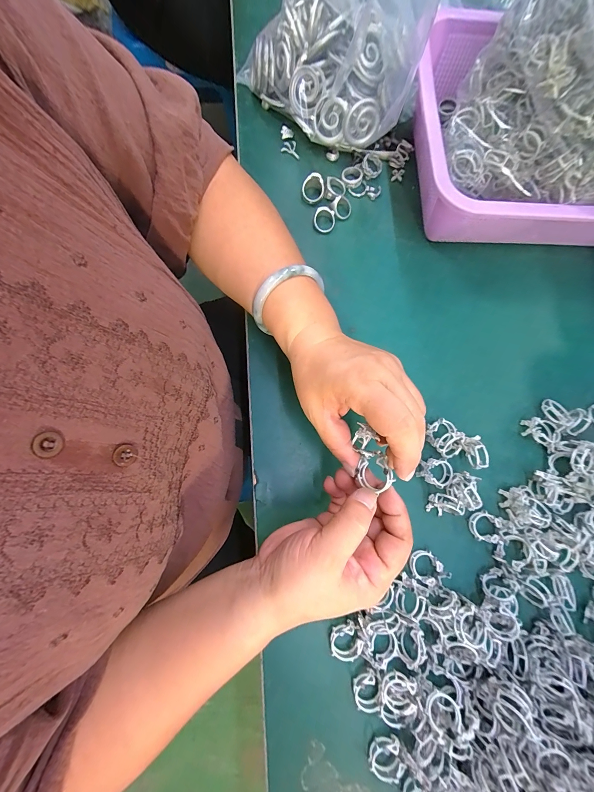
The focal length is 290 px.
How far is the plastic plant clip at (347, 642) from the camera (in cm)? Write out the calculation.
Edges: (348, 618), (348, 662)
Real size: about 3.7 cm
Size in pixels = 662 - 618 = 44 px
Depth = focal length * real size / size in pixels = 290 * 3.7 / 44 = 24.4 cm
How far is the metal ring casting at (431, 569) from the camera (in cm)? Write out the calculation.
Edges: (412, 553), (444, 586)
Real size: about 4.2 cm
Size in pixels = sqrt((444 - 412)^2 + (586 - 553)^2) = 46 px
Depth = focal length * real size / size in pixels = 290 * 4.2 / 46 = 26.5 cm
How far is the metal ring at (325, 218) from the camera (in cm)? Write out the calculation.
Edges: (324, 205), (324, 234)
Real size: about 3.1 cm
Size in pixels = 234 - 205 = 29 px
Depth = focal length * real size / size in pixels = 290 * 3.1 / 29 = 31.0 cm
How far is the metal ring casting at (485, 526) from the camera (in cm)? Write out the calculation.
Edges: (468, 518), (502, 518)
Real size: about 3.2 cm
Size in pixels = 502 - 468 = 34 px
Depth = focal length * real size / size in pixels = 290 * 3.2 / 34 = 27.3 cm
